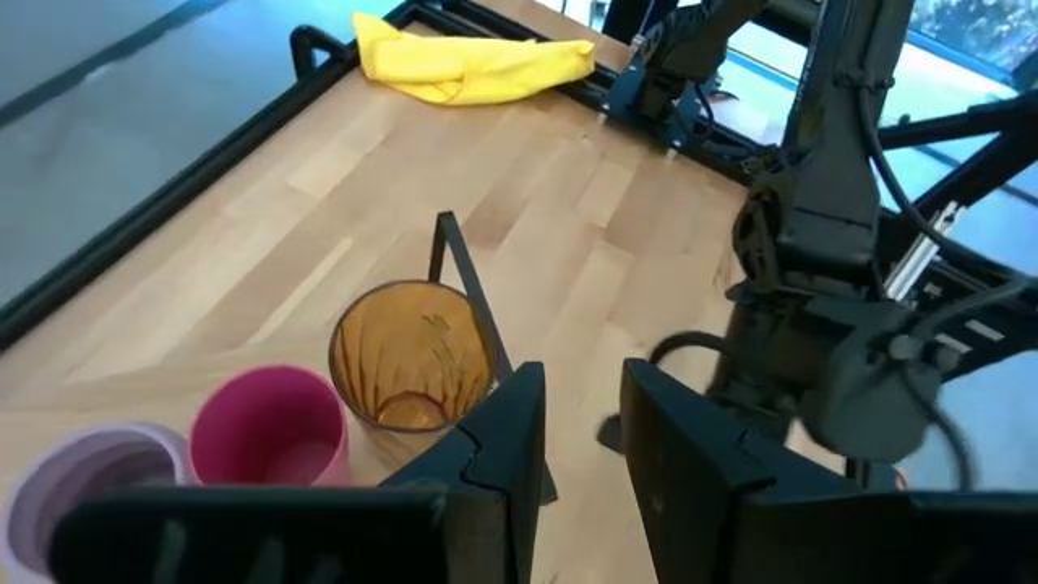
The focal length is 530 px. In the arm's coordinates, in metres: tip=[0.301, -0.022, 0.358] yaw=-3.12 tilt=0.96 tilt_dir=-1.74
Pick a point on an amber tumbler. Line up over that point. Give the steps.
Amber tumbler: at (409, 354)
Going straight down, the gripper lands at: (420, 575)
Offset right in the picture ≈ -0.031 m
Offset up in the picture ≈ 0.129 m
Picture right, in the arm's axes = (cos(yaw), sin(yaw)) = (cos(-3.12), sin(-3.12)) = (-1.000, -0.022)
Picture up, in the arm's axes = (-sin(yaw), cos(yaw)) = (0.022, -1.000)
Move = offset right × picture right + offset up × picture up = -0.031 × (-1.000, -0.022) + 0.129 × (0.022, -1.000) = (0.034, -0.128) m
New position = tip + move = (0.301, -0.022) + (0.034, -0.128) = (0.335, -0.150) m
Distance to move = √(0.034² + (-0.128)²) = 0.132 m
Lined up before moving (within 0.02 m)? 0.132 ≥ 0.02, so no
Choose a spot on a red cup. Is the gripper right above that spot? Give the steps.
Red cup: at (268, 438)
Going straight down, the gripper lands at: (420, 575)
Offset right in the picture ≈ -0.113 m
Offset up in the picture ≈ 0.066 m
Picture right, in the arm's axes = (cos(yaw), sin(yaw)) = (cos(-3.12), sin(-3.12)) = (-1.000, -0.022)
Picture up, in the arm's axes = (-sin(yaw), cos(yaw)) = (0.022, -1.000)
Move = offset right × picture right + offset up × picture up = -0.113 × (-1.000, -0.022) + 0.066 × (0.022, -1.000) = (0.114, -0.064) m
New position = tip + move = (0.301, -0.022) + (0.114, -0.064) = (0.415, -0.086) m
Distance to move = √(0.114² + (-0.064)²) = 0.131 m
Lined up (within 0.02 m)? 0.131 ≥ 0.02, so no
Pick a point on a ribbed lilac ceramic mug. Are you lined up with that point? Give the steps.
Ribbed lilac ceramic mug: at (120, 455)
Going straight down, the gripper lands at: (420, 575)
Offset right in the picture ≈ -0.185 m
Offset up in the picture ≈ 0.047 m
Picture right, in the arm's axes = (cos(yaw), sin(yaw)) = (cos(-3.12), sin(-3.12)) = (-1.000, -0.022)
Picture up, in the arm's axes = (-sin(yaw), cos(yaw)) = (0.022, -1.000)
Move = offset right × picture right + offset up × picture up = -0.185 × (-1.000, -0.022) + 0.047 × (0.022, -1.000) = (0.186, -0.043) m
New position = tip + move = (0.301, -0.022) + (0.186, -0.043) = (0.487, -0.065) m
Distance to move = √(0.186² + (-0.043)²) = 0.191 m
Lined up (within 0.02 m)? 0.191 ≥ 0.02, so no
